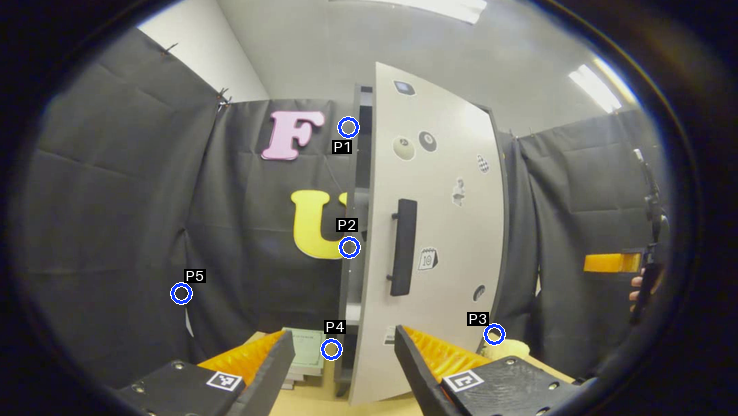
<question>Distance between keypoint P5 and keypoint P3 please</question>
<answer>148.7 cm</answer>
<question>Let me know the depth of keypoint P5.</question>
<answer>60.6 cm</answer>
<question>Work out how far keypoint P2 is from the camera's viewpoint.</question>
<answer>43.5 cm</answer>
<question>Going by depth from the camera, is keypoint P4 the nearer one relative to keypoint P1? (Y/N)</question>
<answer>Y</answer>
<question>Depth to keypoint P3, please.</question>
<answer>77.0 cm</answer>
